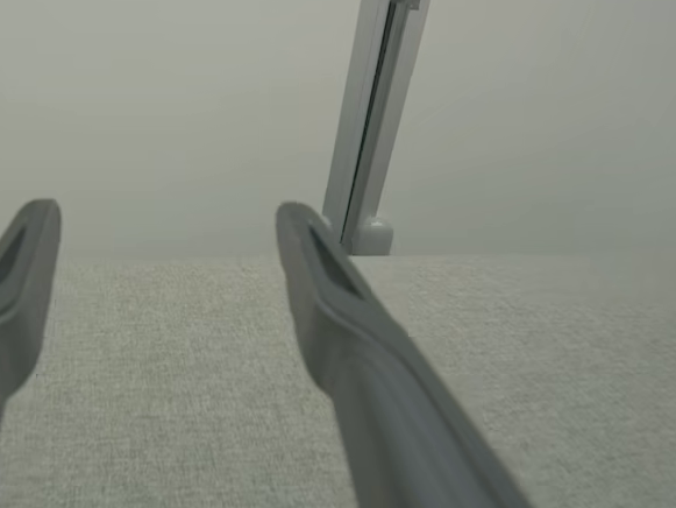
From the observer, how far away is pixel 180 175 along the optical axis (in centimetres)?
58.1

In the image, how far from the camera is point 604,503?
221 millimetres

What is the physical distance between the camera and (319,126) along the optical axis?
60.6 centimetres

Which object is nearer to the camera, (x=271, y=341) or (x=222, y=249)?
(x=271, y=341)

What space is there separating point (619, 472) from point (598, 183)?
58.5 centimetres

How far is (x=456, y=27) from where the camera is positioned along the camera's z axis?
59.9 centimetres

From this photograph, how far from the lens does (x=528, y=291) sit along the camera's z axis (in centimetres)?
34.7

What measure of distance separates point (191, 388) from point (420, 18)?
18.73 inches

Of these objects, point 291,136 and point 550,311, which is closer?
point 550,311

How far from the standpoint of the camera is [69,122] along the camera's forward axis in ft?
1.680

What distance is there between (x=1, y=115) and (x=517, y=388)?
48.3 centimetres

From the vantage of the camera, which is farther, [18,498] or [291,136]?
[291,136]

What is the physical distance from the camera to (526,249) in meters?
0.785

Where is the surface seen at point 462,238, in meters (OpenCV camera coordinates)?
(0.144, -0.022, 0.747)

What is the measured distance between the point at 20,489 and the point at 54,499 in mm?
12

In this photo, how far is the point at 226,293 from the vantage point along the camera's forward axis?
0.969ft

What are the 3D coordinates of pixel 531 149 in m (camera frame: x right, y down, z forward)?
(0.211, -0.120, 0.706)
